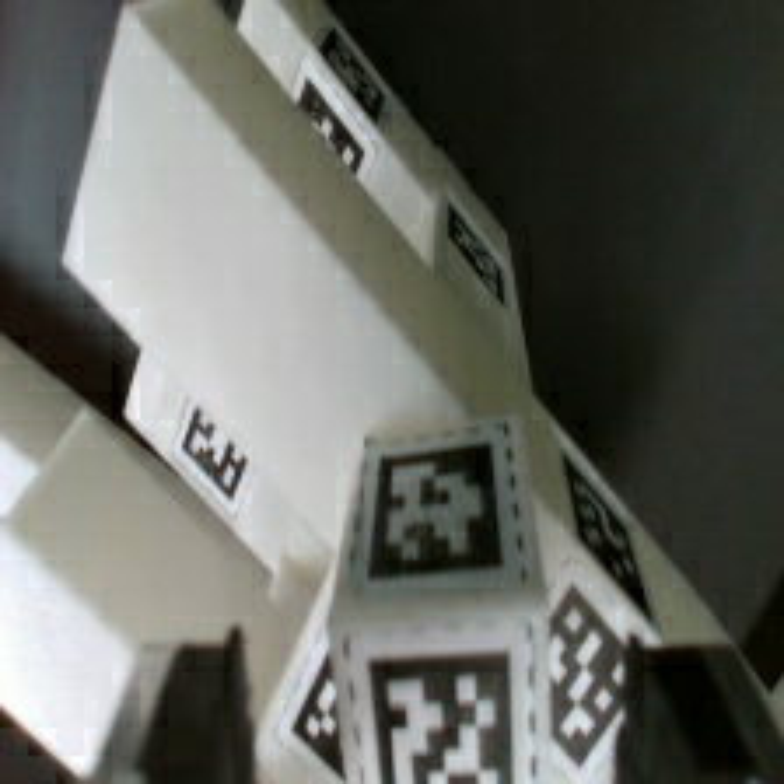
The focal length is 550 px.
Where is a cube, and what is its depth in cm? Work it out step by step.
Pixel: (439, 628)
Edges: (332, 607), (542, 600)
Span in the image = √((542 - 332)² + (607 - 600)²) = 210 px
True span ≈ 2.9 cm
Depth = focal length × true span / span in the image = 550 × 2.9 / 210 = 7.6 cm
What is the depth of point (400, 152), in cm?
16.8
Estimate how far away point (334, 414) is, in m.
0.104
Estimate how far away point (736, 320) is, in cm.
19.7
